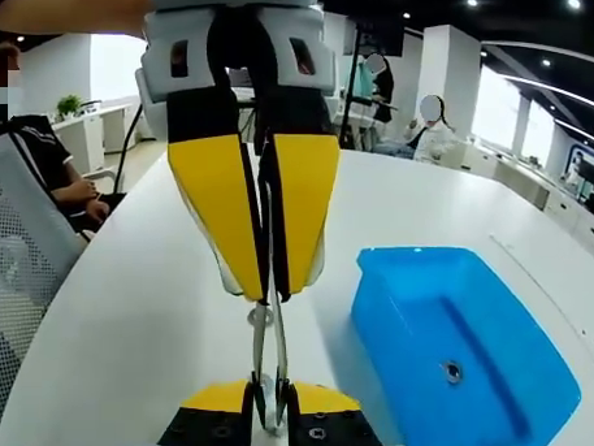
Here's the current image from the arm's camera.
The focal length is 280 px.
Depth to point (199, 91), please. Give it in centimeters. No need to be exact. 8 centimeters.
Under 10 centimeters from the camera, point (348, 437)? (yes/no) yes
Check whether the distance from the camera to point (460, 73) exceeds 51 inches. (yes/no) yes
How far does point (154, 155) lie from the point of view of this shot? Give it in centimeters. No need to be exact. Roughly 314 centimeters from the viewpoint.
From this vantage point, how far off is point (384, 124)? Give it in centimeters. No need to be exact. The depth is 224 centimeters.
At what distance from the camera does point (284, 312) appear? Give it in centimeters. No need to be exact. Point (284, 312) sits about 20 centimeters away.
